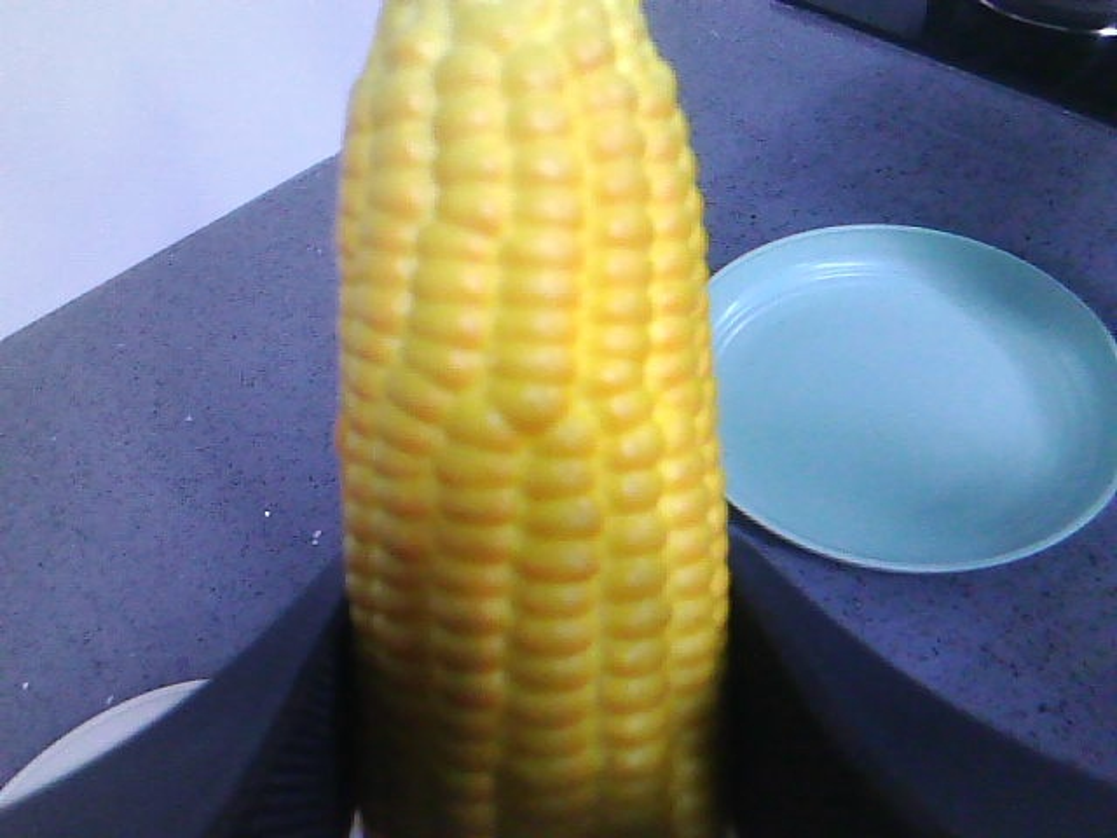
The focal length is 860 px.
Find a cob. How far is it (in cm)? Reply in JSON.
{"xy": [536, 575], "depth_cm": 8.7}
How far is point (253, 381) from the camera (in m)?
0.492
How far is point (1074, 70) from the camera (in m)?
0.545
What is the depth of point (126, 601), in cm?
41.2
